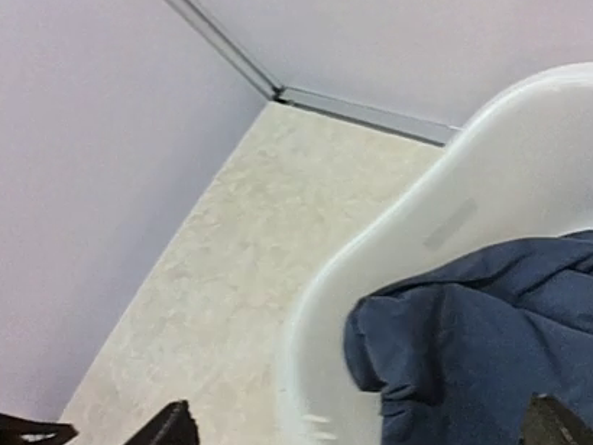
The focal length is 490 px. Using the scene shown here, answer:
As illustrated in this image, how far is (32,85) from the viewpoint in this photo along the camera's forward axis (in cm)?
59.8

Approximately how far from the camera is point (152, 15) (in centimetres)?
65.5

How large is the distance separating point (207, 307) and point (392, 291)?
348 millimetres

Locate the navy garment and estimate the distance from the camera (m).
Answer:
(528,366), 0.266 m

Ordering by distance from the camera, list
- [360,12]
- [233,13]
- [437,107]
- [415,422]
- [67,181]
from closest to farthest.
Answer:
1. [415,422]
2. [360,12]
3. [437,107]
4. [233,13]
5. [67,181]

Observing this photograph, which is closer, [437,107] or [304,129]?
[437,107]

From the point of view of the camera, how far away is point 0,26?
0.54m

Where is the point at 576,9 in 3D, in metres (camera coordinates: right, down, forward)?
(0.159, -0.121, 0.232)

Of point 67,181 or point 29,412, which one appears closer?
point 67,181

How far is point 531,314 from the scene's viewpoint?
274 mm

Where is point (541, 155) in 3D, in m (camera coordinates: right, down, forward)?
(0.159, -0.042, 0.291)

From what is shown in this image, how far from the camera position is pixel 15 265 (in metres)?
0.66

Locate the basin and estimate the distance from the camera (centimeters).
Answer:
(498, 120), 28.2 centimeters

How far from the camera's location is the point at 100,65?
64.3cm

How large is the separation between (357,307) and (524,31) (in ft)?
0.69

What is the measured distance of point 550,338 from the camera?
0.26 m

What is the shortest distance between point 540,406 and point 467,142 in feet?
0.75

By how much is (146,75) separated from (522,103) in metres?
0.56

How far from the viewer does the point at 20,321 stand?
0.69 meters
